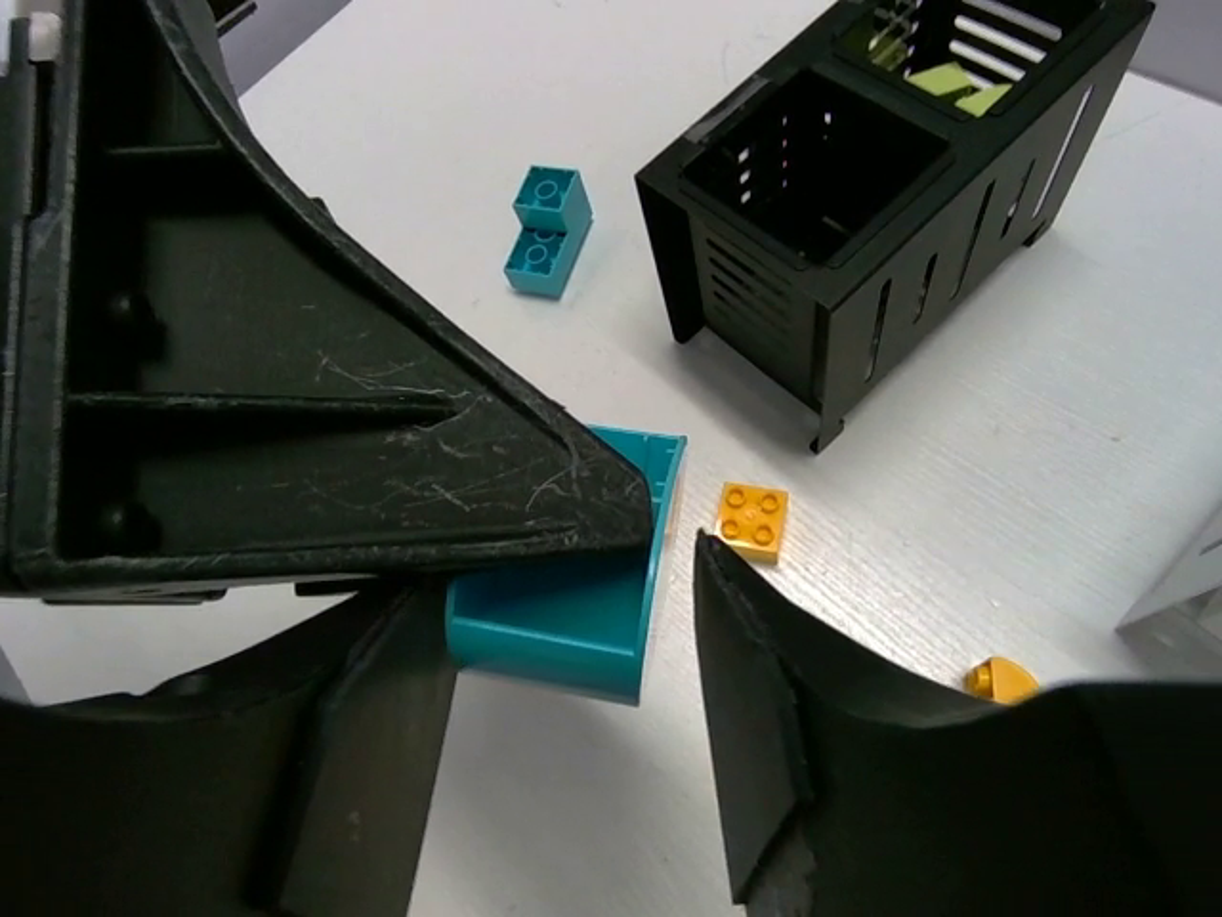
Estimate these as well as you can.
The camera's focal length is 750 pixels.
> What's the actual width across the cyan lego at (x=554, y=201)?
It's about 44mm across.
> what is distance of the yellow lego at (x=753, y=511) to the camera
Estimated at 360mm.
